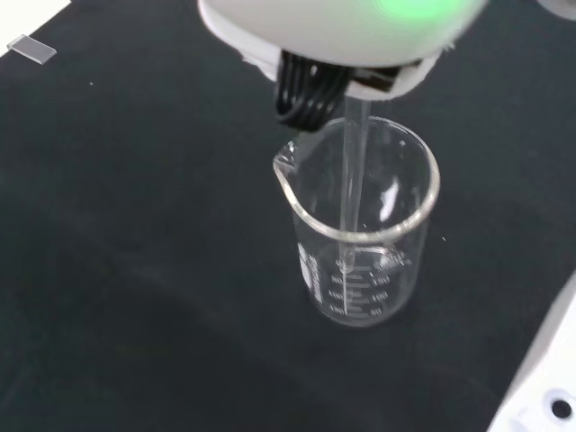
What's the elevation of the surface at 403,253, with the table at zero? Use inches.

Around 2.8 inches.

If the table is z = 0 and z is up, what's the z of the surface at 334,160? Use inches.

Around 3.1 inches.

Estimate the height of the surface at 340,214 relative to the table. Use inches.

Around 1.6 inches.

